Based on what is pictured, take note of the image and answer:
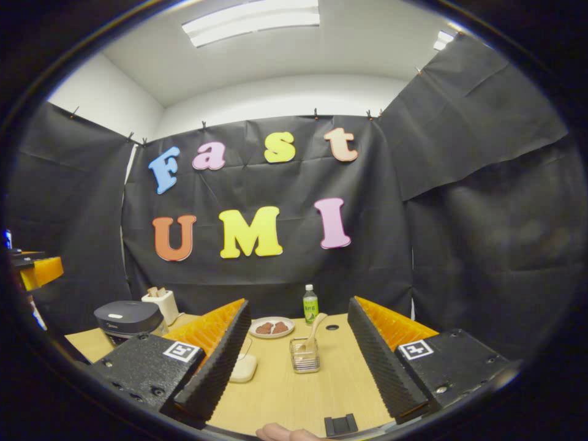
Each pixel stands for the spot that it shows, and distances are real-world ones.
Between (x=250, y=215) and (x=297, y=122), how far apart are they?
29.11 inches

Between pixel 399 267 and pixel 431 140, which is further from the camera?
pixel 399 267

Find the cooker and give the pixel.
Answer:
[127,319]

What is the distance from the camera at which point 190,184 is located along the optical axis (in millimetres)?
1053

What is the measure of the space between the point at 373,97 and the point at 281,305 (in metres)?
2.258

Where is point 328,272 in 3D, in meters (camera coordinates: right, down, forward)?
(0.179, 0.300, 0.966)

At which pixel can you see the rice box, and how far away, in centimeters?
[243, 367], 36.6 centimeters

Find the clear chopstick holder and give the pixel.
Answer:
(304, 356)

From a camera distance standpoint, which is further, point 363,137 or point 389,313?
point 363,137

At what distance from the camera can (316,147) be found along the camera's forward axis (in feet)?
3.604

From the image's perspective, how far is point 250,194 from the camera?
3.495 feet

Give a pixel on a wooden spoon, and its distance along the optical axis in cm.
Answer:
[315,325], 44.9 cm

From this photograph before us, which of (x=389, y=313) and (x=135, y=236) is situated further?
(x=135, y=236)

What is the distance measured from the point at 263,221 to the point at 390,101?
6.386ft

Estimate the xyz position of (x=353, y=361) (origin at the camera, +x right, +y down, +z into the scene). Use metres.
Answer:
(0.165, 0.434, 0.387)

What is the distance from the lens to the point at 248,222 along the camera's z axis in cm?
104.1

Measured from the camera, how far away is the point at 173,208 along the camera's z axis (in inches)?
40.21

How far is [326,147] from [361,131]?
0.291 meters

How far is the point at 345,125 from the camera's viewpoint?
1.121 meters

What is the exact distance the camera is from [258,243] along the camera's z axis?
101.5 centimetres

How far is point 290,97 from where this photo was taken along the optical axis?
5.206 ft
